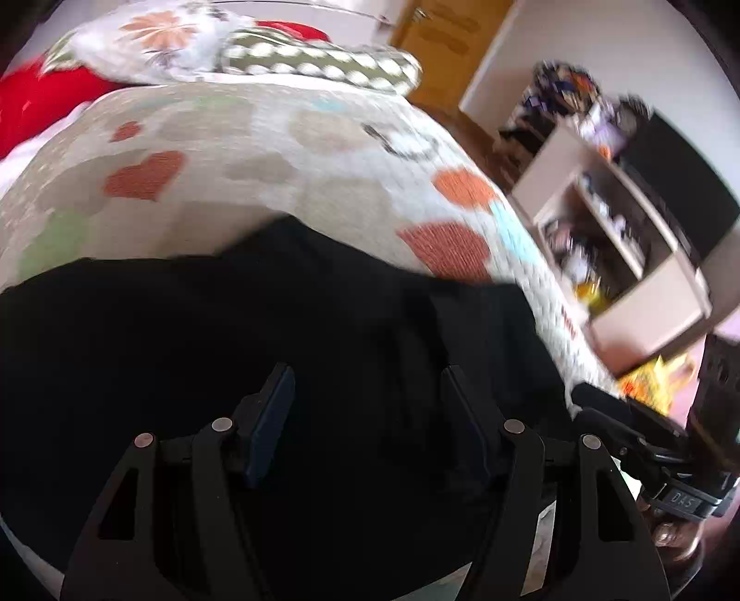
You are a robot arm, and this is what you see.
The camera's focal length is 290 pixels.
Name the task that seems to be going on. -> Handling or folding black clothing
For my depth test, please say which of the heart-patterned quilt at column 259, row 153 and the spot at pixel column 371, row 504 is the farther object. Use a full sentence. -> Checking the heart-patterned quilt at column 259, row 153 against the spot at pixel column 371, row 504, the farther from the camera turns out to be the heart-patterned quilt at column 259, row 153.
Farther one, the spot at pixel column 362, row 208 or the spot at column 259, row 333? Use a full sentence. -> Of the spot at pixel column 362, row 208 and the spot at column 259, row 333, the one sitting further away is the spot at pixel column 362, row 208.
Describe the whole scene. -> A black piece of fabric lies on a bed with a patterned cover, with black gripper jaws in front of it and another black device at the right. Pillows and red fabric are at the far end of the bed. A wooden door and a cluttered shelf unit with a dark screen stand in the background.
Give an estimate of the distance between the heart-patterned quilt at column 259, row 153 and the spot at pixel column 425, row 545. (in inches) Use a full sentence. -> The Euclidean distance from the heart-patterned quilt at column 259, row 153 to the spot at pixel column 425, row 545 measures 13.2 inches.
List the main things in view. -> A bed with a patterned cover, a black garment, pillows, a wooden door, a cluttered shelf unit, a dark screen and black grippers are in view.
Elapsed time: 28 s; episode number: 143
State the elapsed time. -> 28 s
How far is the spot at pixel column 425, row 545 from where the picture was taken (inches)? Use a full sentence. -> From the lens, the spot at pixel column 425, row 545 is about 3.9 inches away.
